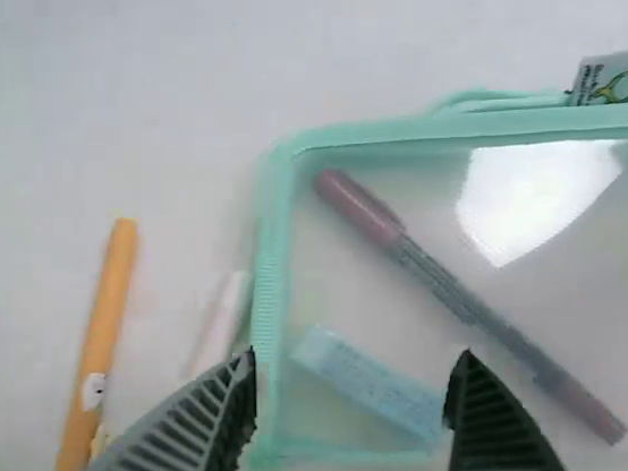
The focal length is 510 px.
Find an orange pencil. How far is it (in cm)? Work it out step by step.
Position in the image: (100, 340)
Edge pixels: (77, 363), (109, 370)
Size in pixels = sqrt((109 - 77)^2 + (370 - 363)^2) = 33 px
True size ≈ 1.3 cm
Depth = focal length * true size / size in pixels = 510 * 1.3 / 33 = 20.1 cm
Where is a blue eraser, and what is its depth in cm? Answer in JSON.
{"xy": [361, 379], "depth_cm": 19.4}
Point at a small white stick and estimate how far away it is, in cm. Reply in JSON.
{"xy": [219, 323], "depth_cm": 20.8}
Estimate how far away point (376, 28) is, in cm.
24.0
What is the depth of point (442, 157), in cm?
21.5
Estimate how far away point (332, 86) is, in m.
0.235
